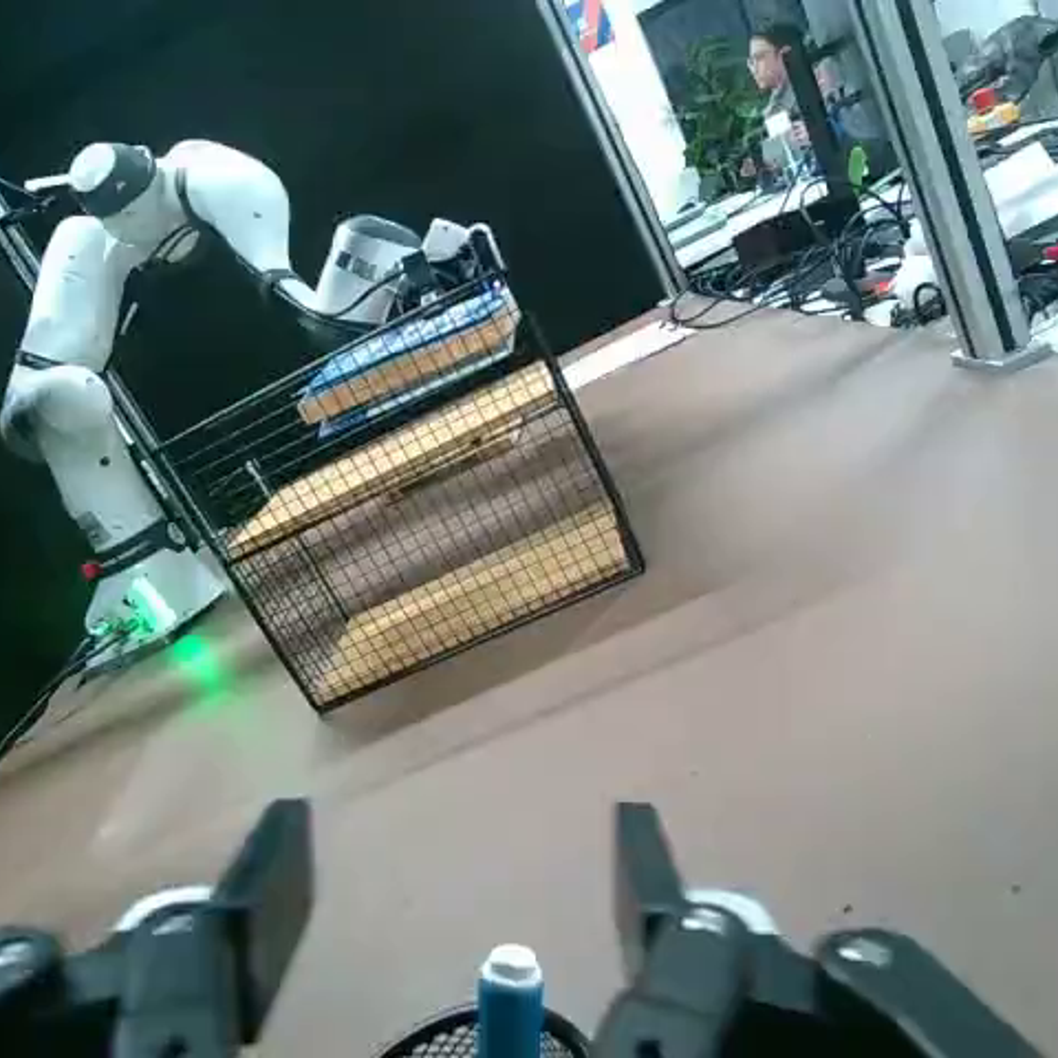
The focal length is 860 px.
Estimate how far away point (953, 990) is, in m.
0.091
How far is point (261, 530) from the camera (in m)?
0.667
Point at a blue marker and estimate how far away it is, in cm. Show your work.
Pixel: (510, 977)
Opposite edges: (477, 1000), (543, 1000)
Span in the image = 543 - 477 = 66 px
Real span ≈ 1.3 cm
Depth = focal length * real span / span in the image = 860 * 1.3 / 66 = 16.9 cm
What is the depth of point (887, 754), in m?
0.369
